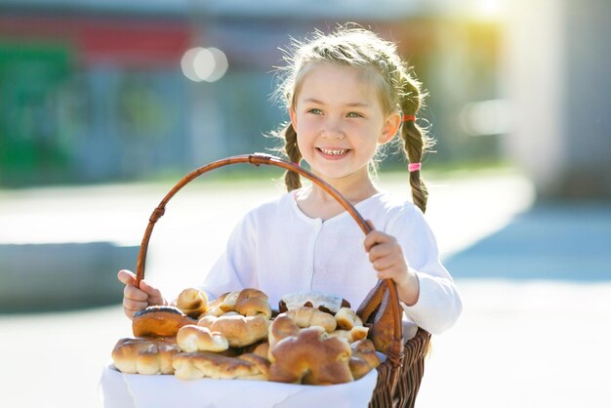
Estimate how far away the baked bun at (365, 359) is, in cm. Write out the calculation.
Edge pixels: (352, 343), (366, 374)
Physical size ~ 7.2 cm
Size in the image = sqrt((366 - 352)**2 + (374 - 343)**2) = 34 px
Focal length ~ 1020 px
Depth = focal length * physical size / size in the image = 1020 * 7.2 / 34 = 216.0 cm
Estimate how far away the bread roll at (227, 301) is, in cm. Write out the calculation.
Edge pixels: (232, 291), (225, 312)
Physical size ~ 5.2 cm
Size in the image = sqrt((232 - 225)**2 + (312 - 291)**2) = 22 px
Depth = focal length * physical size / size in the image = 1020 * 5.2 / 22 = 241.1 cm
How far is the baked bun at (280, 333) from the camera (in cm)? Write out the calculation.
Edge pixels: (297, 325), (268, 358)
Physical size ~ 9.3 cm
Size in the image = sqrt((297 - 268)**2 + (358 - 325)**2) = 44 px
Depth = focal length * physical size / size in the image = 1020 * 9.3 / 44 = 215.6 cm
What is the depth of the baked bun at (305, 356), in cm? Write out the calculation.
Edge pixels: (269, 354), (351, 354)
Physical size ~ 16.4 cm
Size in the image = 351 - 269 = 82 px
Depth = focal length * physical size / size in the image = 1020 * 16.4 / 82 = 204.0 cm
